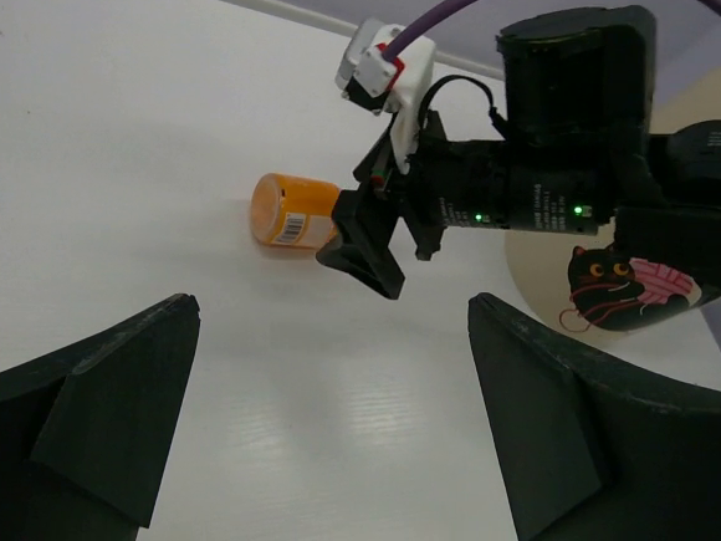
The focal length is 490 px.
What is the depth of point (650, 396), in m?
0.070
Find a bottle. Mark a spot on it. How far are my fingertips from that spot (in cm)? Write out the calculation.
Where the fingertips would meet: pixel (334, 302), depth: about 14.9 cm
Bottle: pixel (290, 205), depth: about 41.7 cm
Ahead = object depth - fingertip depth = 41.7 - 14.9 = 26.8 cm
Right of the fingertips: about -4.8 cm
Down from the fingertips: about -5.3 cm
Straight-line distance = sqrt(ahead^2 + right^2 + down^2) = sqrt(26.8^2 + (-4.8)^2 + (-5.3)^2) = 27.7 cm
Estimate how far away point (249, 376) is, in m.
0.398
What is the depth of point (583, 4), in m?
0.725
